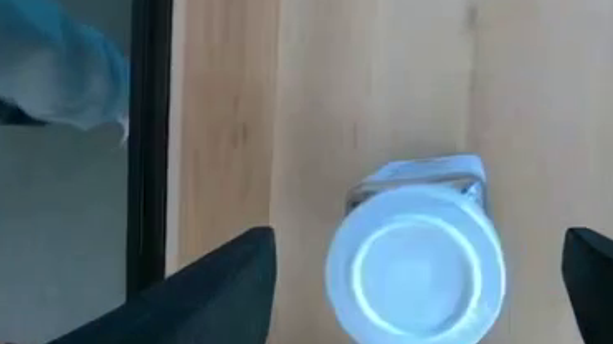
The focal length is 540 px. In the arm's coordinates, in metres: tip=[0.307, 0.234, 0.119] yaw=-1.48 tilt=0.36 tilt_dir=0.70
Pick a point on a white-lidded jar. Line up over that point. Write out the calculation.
White-lidded jar: pixel (415, 280)
Spot straight below the gripper: (433, 229)
Error right in the picture ≈ -0.004 m
Error up in the picture ≈ -0.013 m
Picture right, in the arm's axes = (cos(yaw), sin(yaw)) = (cos(-1.48), sin(-1.48)) = (0.091, -0.996)
Picture up, in the arm's axes = (-sin(yaw), cos(yaw)) = (0.996, 0.091)
Move = error right * picture right + error up * picture up = -0.004 * (0.091, -0.996) + (-0.013) * (0.996, 0.091) = (-0.013, 0.003) m
New position = tip + move = (0.307, 0.234) + (-0.013, 0.003) = (0.294, 0.237) m
Distance to move = sqrt((-0.013)^2 + 0.003^2) = 0.013 m
Lined up before the move (within 0.02 m)? 0.013 < 0.02, so yes
